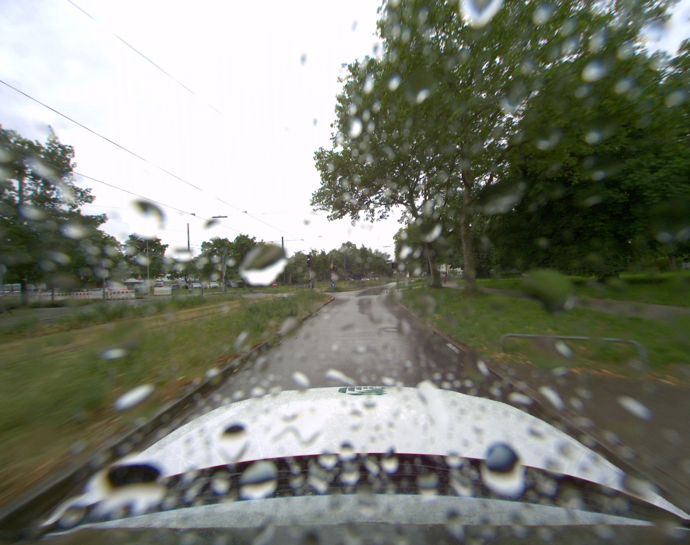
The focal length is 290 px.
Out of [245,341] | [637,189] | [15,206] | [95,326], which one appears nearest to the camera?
[245,341]

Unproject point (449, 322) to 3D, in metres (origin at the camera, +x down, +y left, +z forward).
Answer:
(1.48, -3.10, 8.47)

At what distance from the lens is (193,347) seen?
573 centimetres

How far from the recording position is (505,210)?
831 inches

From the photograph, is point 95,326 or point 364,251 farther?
point 364,251

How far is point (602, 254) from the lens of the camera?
16.0 m

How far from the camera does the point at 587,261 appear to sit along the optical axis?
53.9ft

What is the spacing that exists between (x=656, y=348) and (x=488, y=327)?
3363 millimetres

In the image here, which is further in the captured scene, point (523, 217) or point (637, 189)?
point (523, 217)

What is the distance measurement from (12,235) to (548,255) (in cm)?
3395

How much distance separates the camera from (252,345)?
6239mm

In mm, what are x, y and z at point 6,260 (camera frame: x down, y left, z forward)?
(-647, 19179, 17453)

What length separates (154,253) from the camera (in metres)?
41.3

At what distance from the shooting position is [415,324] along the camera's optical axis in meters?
9.60

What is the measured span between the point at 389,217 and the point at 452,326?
1700cm

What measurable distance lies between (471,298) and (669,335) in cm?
841

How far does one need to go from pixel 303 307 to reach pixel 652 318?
11.0 metres

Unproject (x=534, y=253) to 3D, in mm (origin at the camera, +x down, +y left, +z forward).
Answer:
(-1429, -14142, 21033)

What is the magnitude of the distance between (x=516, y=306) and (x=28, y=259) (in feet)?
85.4

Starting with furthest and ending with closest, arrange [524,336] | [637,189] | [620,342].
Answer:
[637,189] > [524,336] > [620,342]

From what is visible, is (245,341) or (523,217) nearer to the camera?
(245,341)

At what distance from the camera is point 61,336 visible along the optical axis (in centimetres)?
958

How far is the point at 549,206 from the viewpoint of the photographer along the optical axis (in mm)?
19292
